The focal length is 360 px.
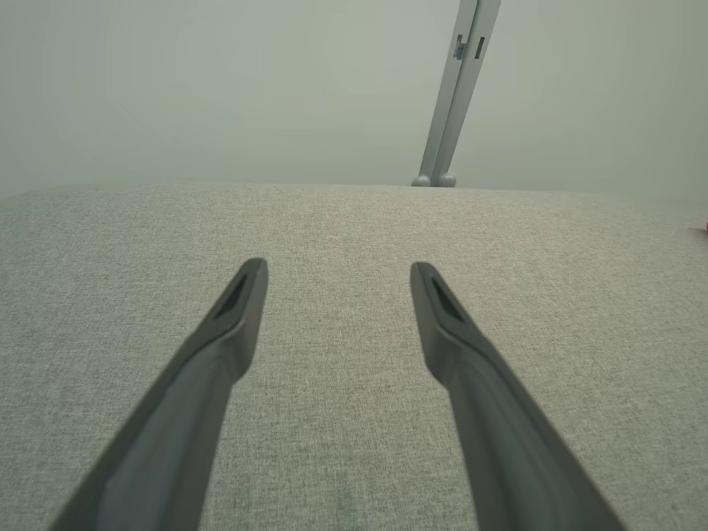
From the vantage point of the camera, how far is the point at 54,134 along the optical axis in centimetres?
51.7

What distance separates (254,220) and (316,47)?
35.9cm

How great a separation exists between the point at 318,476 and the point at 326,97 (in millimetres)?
564

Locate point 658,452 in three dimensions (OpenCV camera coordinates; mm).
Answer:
(172, 105, 211)

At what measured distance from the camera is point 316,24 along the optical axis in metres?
0.519

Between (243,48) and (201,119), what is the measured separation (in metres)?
0.130

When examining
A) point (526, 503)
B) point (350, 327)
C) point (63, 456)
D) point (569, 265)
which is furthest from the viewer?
point (569, 265)

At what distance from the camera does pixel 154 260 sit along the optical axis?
0.888 ft

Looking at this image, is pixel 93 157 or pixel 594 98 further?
pixel 594 98

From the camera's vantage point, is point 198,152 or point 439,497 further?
point 198,152

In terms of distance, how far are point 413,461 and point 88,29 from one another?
0.626m

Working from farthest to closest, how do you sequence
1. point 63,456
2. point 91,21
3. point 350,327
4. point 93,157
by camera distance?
point 93,157
point 91,21
point 350,327
point 63,456

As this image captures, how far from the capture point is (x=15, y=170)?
53.6cm

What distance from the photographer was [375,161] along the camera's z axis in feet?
2.266

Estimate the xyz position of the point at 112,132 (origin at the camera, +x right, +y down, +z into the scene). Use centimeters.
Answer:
(-38.1, -21.0, 53.8)

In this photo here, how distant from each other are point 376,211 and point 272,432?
0.771 ft

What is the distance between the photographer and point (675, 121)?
2.559 ft

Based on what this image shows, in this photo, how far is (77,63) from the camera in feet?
1.528

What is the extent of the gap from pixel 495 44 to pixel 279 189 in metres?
0.486

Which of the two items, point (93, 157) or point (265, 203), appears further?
point (93, 157)

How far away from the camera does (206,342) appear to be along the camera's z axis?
78 millimetres

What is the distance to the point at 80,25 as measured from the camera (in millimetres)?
440

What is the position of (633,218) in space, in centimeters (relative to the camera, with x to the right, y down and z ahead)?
(31.0, -5.2, 41.7)
